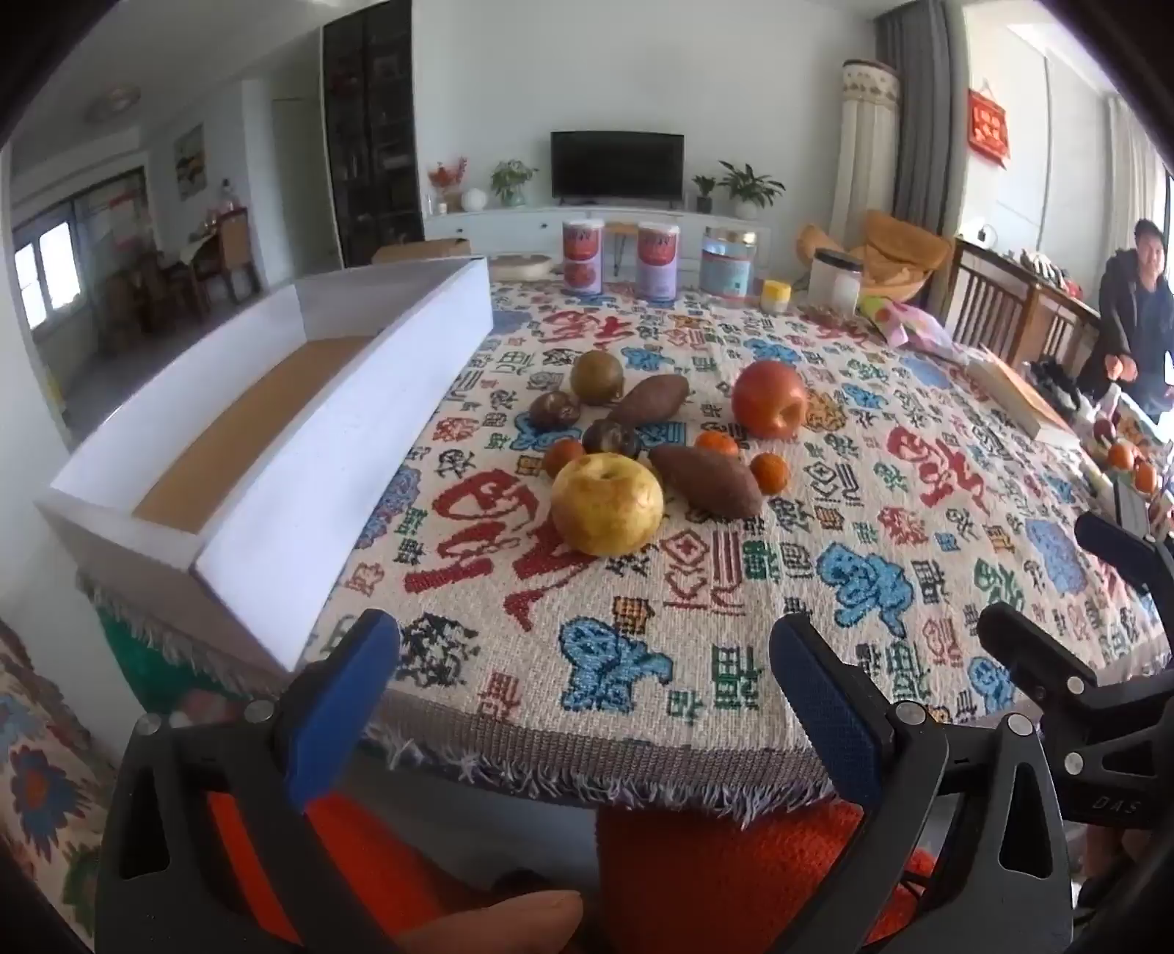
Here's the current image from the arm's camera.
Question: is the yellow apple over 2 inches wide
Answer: Yep

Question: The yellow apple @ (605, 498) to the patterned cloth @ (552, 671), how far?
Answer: 3.8 inches

